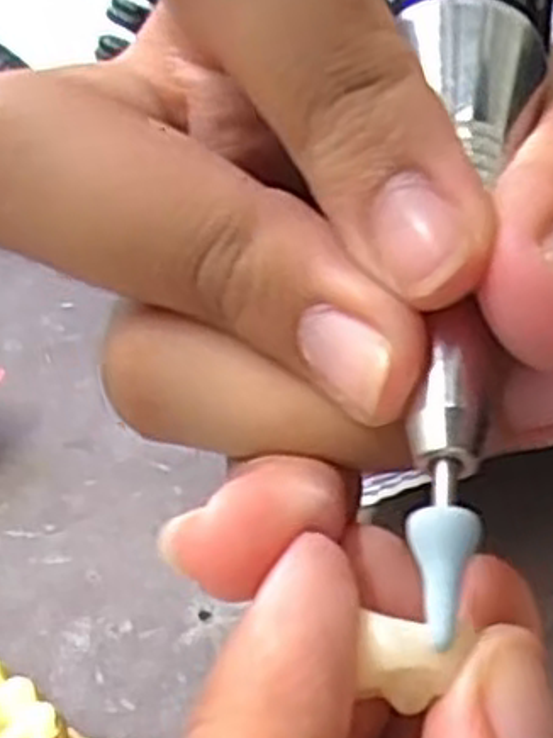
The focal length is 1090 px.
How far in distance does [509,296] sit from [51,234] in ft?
0.151

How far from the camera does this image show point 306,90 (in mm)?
104

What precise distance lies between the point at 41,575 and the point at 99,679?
0.093ft

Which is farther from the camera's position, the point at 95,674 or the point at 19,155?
the point at 95,674

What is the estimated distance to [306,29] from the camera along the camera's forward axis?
0.102 m

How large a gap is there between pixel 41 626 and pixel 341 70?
14.6 centimetres

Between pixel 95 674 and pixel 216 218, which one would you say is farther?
pixel 95 674

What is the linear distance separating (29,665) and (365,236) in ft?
0.453

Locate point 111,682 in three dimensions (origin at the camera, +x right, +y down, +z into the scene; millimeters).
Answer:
(-32, 60, 206)

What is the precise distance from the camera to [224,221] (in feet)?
0.352

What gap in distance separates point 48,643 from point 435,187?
5.67 inches

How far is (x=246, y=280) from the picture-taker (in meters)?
0.106

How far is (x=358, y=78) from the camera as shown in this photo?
103mm

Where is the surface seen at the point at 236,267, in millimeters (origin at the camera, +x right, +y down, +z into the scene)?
(-4, -10, 106)

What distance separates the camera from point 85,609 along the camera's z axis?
218 millimetres

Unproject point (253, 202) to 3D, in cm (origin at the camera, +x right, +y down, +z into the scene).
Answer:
(-0.2, -1.6, 10.8)

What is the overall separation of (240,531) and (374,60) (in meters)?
0.045

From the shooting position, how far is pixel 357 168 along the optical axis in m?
0.103

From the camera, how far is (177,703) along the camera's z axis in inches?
7.95

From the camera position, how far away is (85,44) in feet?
1.769
